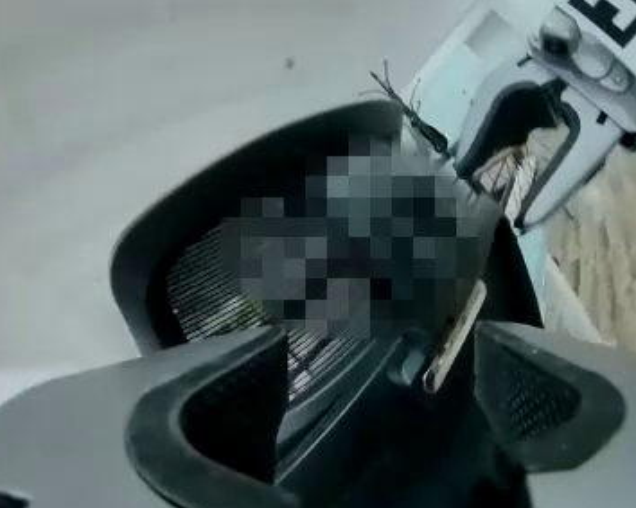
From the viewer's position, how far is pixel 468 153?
0.184m

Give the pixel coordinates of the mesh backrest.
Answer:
(209, 279)

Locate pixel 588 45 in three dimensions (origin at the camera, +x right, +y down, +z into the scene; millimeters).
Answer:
(174, -132, 87)

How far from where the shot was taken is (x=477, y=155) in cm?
18.3

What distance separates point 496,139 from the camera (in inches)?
7.09

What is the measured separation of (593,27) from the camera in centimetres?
7.7

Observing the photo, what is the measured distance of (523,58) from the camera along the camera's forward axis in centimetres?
13.5

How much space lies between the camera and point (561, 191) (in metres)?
0.126

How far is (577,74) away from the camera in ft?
0.337

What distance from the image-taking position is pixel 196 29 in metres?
2.669

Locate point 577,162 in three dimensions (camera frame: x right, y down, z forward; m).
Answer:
(0.161, -0.051, 0.114)
